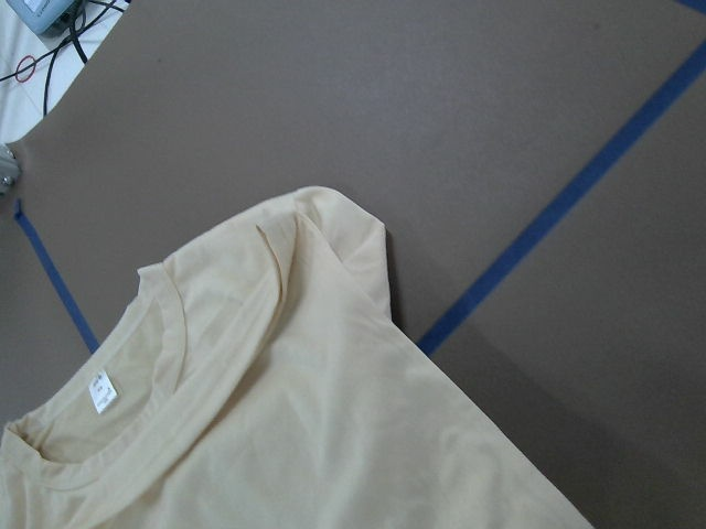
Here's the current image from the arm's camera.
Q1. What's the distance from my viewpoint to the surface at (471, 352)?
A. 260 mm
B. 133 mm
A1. A. 260 mm

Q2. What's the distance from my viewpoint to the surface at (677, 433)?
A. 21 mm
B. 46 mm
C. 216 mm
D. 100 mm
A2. C. 216 mm

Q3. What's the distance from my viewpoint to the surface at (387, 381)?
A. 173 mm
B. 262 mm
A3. B. 262 mm

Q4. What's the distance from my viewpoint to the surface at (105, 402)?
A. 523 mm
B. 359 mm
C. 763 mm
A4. B. 359 mm

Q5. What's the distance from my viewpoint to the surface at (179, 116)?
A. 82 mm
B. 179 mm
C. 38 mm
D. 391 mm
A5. D. 391 mm

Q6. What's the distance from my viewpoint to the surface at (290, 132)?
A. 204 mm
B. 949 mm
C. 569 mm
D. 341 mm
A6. D. 341 mm

